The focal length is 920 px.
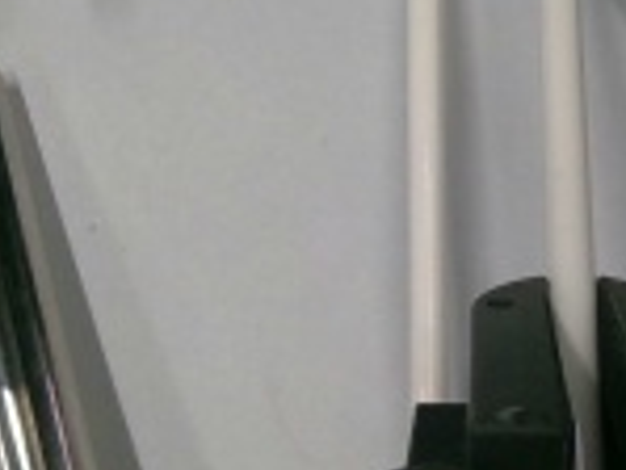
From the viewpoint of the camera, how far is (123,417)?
147mm

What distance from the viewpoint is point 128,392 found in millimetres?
149

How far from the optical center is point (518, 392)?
77 millimetres

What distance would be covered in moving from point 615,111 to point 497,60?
0.079 ft

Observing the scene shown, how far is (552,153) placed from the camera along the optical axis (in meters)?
0.150

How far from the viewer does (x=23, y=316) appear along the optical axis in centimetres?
15.4

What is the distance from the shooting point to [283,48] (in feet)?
0.587

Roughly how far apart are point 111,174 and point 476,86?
0.220 ft

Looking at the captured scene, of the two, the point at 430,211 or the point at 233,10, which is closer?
the point at 430,211

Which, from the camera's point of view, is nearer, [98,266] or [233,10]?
[98,266]

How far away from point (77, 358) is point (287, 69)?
6.4cm

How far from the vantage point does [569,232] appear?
127 mm

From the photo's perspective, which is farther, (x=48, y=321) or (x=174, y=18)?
(x=174, y=18)

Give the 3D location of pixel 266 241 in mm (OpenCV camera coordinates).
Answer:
(-7, 1, 158)

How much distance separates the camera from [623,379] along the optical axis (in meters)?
0.080

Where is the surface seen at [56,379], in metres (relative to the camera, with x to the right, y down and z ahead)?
(-0.039, 0.023, 0.149)

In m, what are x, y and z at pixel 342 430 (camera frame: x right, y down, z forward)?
(0.005, 0.029, 0.138)

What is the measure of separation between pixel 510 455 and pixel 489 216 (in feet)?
0.270

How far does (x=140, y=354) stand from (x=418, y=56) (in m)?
0.072

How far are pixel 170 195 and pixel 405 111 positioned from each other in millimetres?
44

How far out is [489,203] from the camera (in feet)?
0.498
